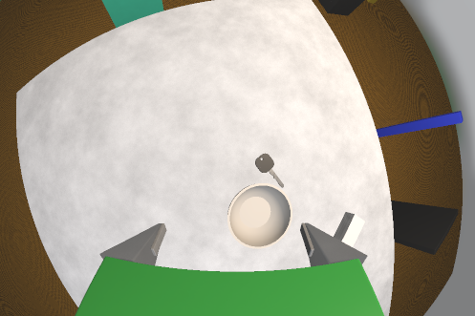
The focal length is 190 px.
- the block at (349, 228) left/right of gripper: Right.
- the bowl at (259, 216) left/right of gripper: Right.
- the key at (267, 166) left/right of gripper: Right.
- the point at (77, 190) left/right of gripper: Left.
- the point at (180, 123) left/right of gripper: Left.
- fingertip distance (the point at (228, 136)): 5.9 inches.
